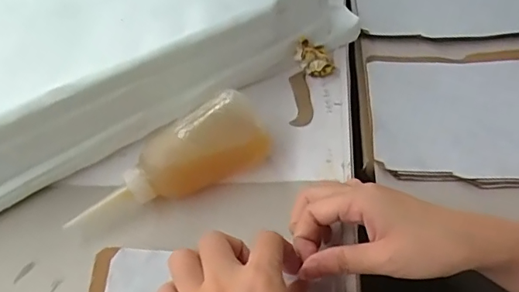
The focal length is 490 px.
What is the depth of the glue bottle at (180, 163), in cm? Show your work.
Edge pixels: (63, 228), (252, 109)
True size ≈ 18.2 cm
Size in the image = √((252 - 63)² + (228 - 109)²) = 223 px
Distance from the camera = focal length × true size / size in the image = 490 × 18.2 / 223 = 40.0 cm
